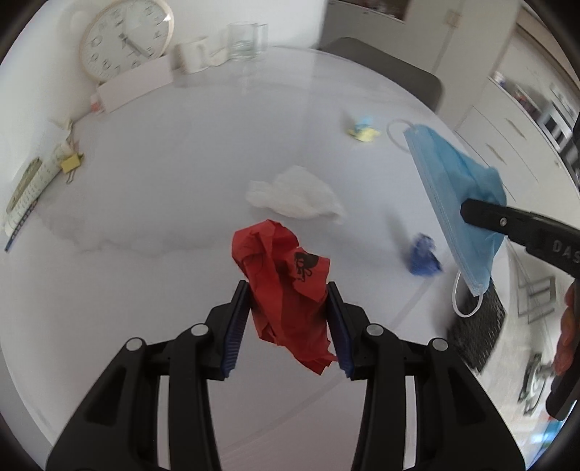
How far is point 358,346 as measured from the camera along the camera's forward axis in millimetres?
69

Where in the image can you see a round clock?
(125, 38)

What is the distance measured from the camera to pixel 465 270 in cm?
13.4

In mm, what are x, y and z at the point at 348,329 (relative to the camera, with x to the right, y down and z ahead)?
(24, 35, 77)

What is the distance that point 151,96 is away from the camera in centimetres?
38.2

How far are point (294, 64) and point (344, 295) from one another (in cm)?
60.7

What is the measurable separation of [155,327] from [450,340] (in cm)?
34.1

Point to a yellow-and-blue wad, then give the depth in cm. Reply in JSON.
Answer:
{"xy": [363, 130], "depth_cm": 33.4}

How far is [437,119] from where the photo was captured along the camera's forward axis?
0.465 m

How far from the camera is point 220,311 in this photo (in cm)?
8.8

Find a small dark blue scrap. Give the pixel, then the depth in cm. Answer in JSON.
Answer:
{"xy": [422, 255], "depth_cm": 23.1}

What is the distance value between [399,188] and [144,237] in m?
0.365

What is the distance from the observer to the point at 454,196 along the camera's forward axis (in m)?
0.138

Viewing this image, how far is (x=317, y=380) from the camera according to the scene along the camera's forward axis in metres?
0.188

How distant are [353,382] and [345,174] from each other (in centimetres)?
27.0

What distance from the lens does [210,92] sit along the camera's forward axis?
1.273ft

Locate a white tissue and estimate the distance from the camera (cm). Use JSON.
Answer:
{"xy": [294, 198], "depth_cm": 24.9}

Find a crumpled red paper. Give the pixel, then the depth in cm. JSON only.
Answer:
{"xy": [286, 283], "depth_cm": 7.9}

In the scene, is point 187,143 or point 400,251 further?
point 187,143

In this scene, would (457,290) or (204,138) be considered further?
(204,138)

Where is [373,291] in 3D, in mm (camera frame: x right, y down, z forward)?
(99, 62, 235)

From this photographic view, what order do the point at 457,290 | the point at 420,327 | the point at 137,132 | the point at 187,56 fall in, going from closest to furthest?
the point at 420,327 → the point at 457,290 → the point at 137,132 → the point at 187,56

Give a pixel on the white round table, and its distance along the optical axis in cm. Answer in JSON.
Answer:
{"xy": [163, 203], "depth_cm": 25.8}
